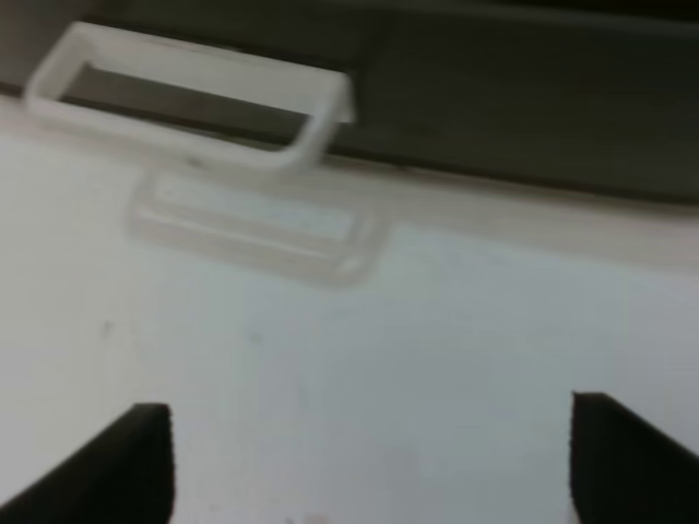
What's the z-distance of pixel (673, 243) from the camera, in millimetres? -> 219 millimetres.
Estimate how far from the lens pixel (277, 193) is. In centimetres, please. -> 25.7 centimetres.
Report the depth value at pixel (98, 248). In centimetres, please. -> 26.3 centimetres.
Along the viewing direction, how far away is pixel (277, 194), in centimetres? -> 25.7 centimetres.
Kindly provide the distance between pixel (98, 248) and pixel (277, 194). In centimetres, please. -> 7.4 centimetres.
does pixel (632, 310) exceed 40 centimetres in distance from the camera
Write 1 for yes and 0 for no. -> 0
